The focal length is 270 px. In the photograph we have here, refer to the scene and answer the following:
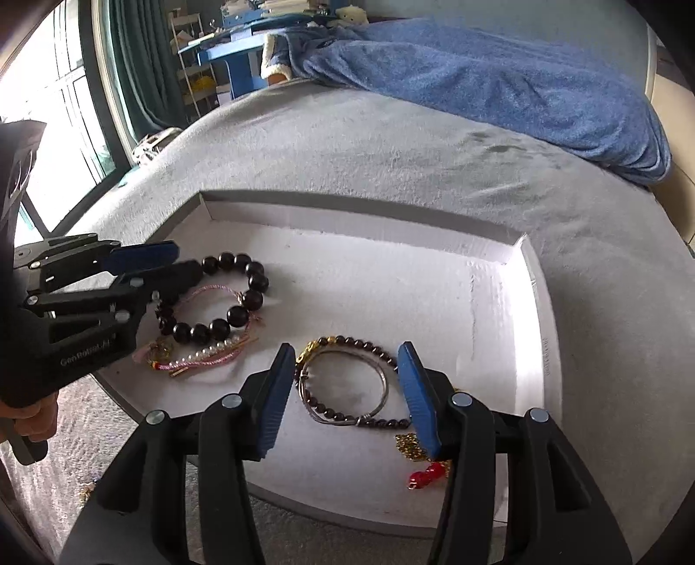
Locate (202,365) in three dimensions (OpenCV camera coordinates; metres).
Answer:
(-0.090, 0.050, 0.147)

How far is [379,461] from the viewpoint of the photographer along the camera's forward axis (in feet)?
0.371

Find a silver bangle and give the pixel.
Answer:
(348, 391)

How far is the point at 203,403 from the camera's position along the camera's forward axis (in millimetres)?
133

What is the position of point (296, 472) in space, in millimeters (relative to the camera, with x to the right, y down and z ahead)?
(-24, 95, 110)

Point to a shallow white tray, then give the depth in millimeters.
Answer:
(500, 304), 166 millimeters

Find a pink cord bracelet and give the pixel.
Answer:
[209,357]

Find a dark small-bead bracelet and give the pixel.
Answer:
(361,343)

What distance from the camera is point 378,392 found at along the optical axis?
0.137m

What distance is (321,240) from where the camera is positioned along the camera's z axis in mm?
215

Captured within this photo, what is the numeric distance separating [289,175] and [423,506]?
0.338 metres

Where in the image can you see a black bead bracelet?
[235, 300]

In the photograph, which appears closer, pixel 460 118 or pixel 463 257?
pixel 463 257

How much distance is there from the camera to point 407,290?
0.586 feet

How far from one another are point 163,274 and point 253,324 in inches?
2.77

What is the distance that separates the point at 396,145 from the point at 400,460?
1.241 ft

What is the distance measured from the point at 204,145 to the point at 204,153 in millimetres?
37

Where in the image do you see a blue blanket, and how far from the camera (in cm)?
(500, 87), 48.2 cm

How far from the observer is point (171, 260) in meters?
0.160

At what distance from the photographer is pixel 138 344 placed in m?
0.156

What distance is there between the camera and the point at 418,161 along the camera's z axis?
316 mm

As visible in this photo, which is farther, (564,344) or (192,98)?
(192,98)
